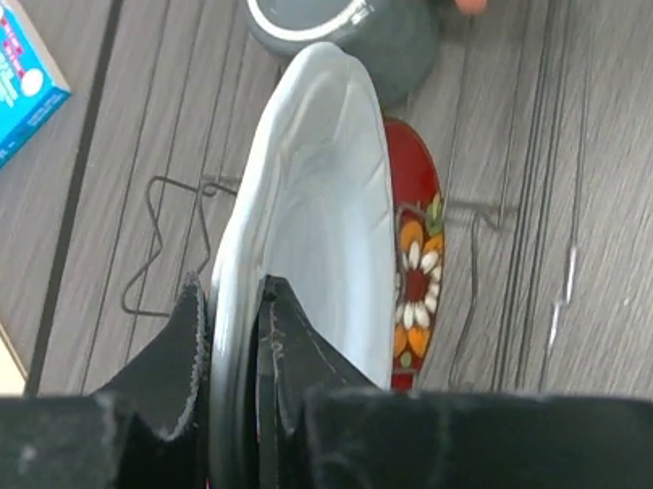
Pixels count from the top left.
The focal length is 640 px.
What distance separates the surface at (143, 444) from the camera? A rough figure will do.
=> 4 centimeters
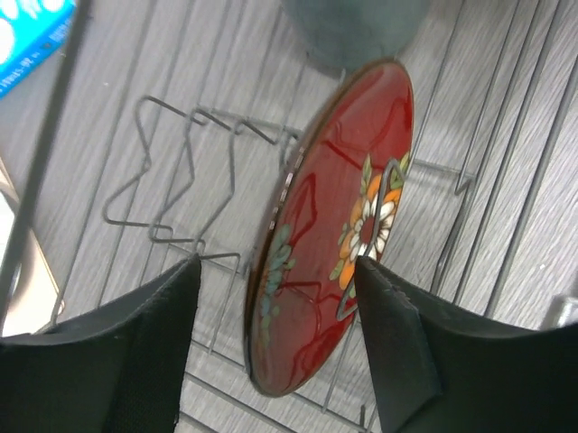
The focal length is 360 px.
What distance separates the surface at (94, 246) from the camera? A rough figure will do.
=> 32 centimeters
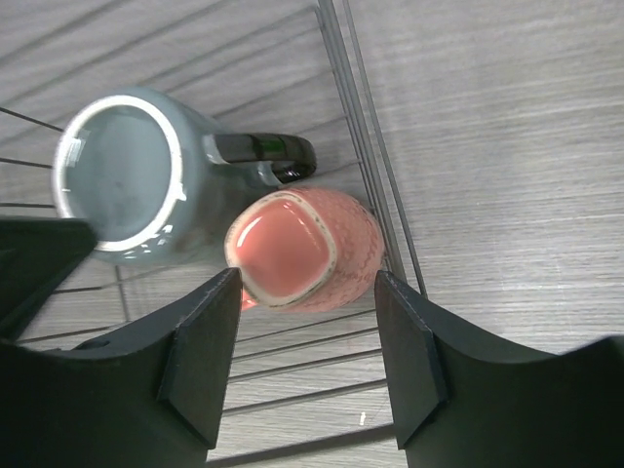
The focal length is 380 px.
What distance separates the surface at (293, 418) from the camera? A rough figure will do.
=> 26 centimeters
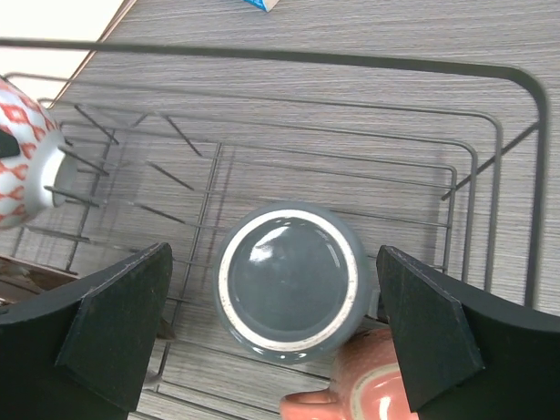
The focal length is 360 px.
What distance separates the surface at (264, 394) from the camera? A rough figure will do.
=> 27 centimeters
